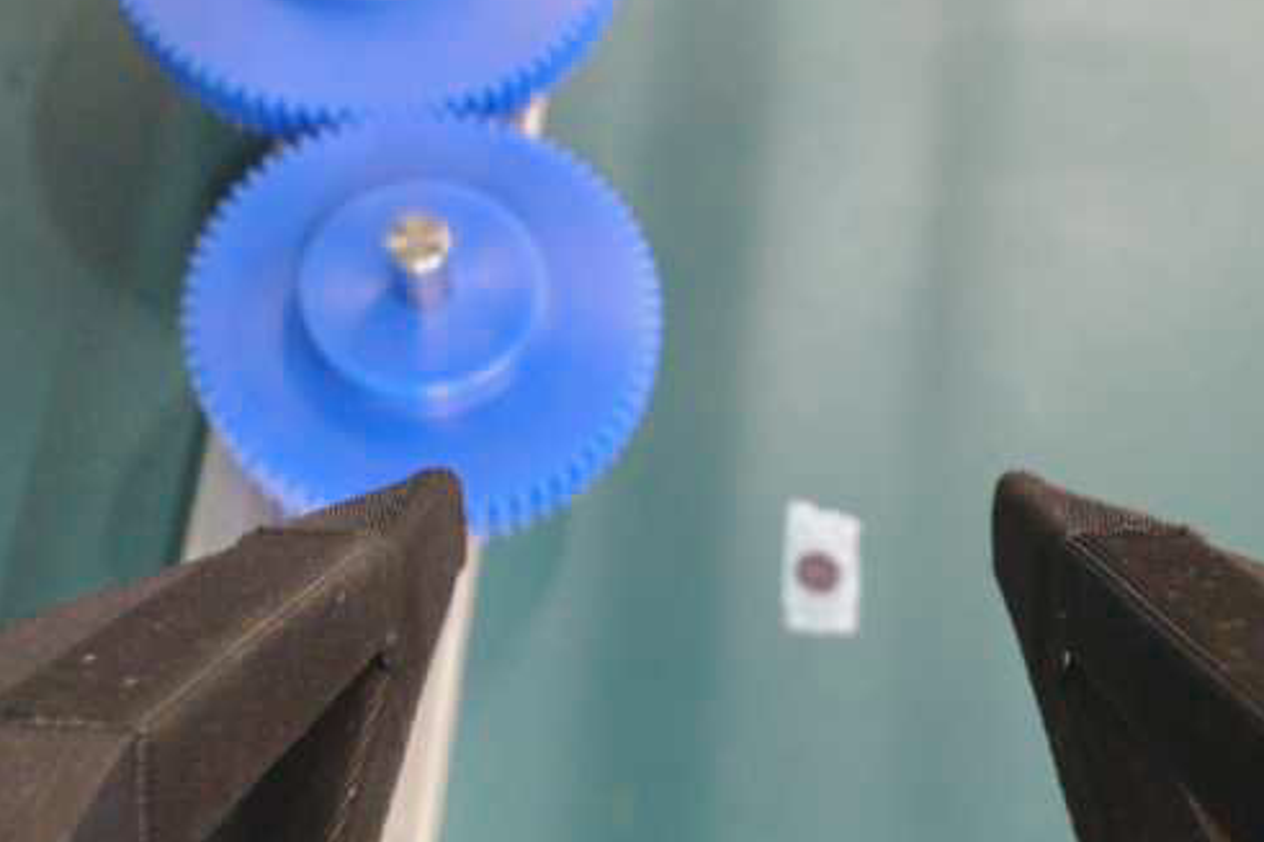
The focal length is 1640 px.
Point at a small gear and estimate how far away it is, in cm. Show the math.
Position in the image: (420, 292)
Edges: (185, 288), (657, 352)
Size in the image = √((657 - 185)² + (352 - 288)²) = 476 px
Actual size ≈ 9.9 cm
Depth = focal length × actual size / size in the image = 1640 × 9.9 / 476 = 34.1 cm
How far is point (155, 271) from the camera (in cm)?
40.1
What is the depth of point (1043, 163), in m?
0.464
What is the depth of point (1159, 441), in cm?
42.1
